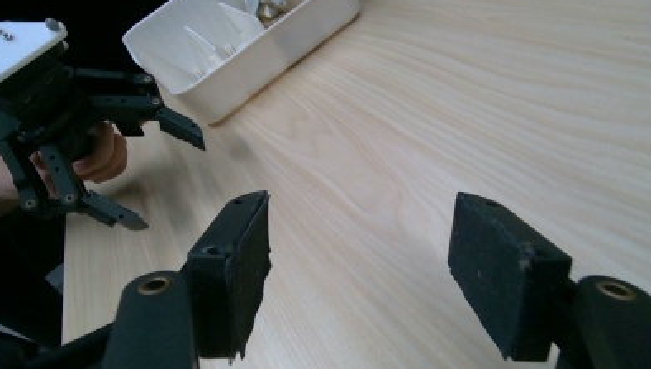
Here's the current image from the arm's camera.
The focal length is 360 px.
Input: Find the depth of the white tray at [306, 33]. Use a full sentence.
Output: The scene depth at the white tray at [306, 33] is 367 mm.
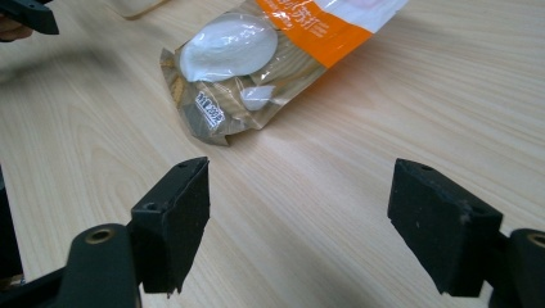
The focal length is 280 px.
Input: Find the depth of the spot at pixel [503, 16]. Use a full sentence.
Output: The scene depth at the spot at pixel [503, 16] is 229 mm.
